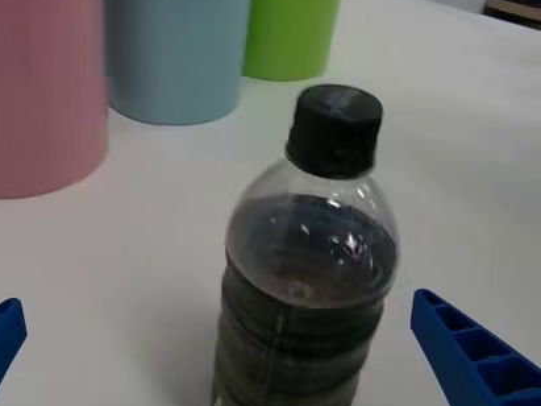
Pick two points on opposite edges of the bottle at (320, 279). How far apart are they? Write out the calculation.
Real size ~ 6.5 cm
Endpoints: (224, 270), (391, 286)
Size in the image = sqrt((391 - 224)**2 + (286 - 270)**2) = 168 px
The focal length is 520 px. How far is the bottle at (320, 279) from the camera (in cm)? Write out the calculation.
Distance = focal length * real size / size in the image = 520 * 6.5 / 168 = 20.1 cm
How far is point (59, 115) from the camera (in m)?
0.401
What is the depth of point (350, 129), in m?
0.168
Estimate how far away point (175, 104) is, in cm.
52.4
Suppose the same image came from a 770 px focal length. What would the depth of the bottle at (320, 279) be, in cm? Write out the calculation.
Distance = focal length * real size / size in the image = 770 * 6.5 / 168 = 29.8 cm
